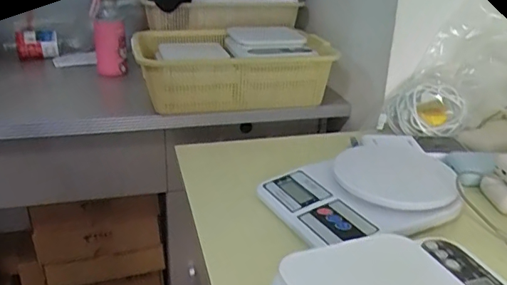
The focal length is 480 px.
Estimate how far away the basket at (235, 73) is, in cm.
90.3
